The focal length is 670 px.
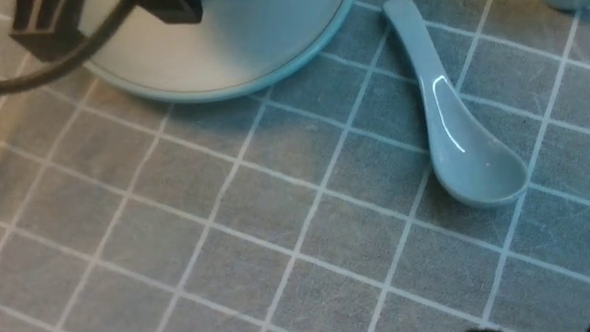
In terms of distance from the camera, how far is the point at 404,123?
0.370m

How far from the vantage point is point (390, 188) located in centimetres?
35.5

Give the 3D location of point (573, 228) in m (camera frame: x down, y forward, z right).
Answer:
(0.032, 0.339, 0.140)

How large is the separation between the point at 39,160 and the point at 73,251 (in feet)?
0.191

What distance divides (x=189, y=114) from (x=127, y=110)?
0.036m

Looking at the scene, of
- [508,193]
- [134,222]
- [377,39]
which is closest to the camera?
[508,193]

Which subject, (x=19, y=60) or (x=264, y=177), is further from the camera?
(x=19, y=60)

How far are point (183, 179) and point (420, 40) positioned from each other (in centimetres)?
15.0

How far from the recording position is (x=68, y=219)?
0.360m

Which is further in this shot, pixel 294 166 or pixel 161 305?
pixel 294 166

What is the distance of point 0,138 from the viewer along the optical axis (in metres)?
0.383

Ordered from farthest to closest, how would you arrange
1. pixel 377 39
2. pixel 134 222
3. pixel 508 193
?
pixel 377 39
pixel 134 222
pixel 508 193

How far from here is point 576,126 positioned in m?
0.362

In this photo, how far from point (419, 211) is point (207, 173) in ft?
0.377

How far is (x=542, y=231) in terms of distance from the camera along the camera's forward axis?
34.0 cm

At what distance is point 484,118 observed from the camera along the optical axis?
0.368 m

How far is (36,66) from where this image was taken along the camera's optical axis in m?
0.399

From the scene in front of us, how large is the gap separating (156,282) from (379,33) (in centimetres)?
18.8

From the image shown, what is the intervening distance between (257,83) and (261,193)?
59 millimetres

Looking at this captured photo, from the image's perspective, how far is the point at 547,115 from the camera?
0.366 m

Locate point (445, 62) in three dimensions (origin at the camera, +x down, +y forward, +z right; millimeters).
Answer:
(-58, 385, 85)

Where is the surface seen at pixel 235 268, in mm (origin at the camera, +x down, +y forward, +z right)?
(52, 342, -30)
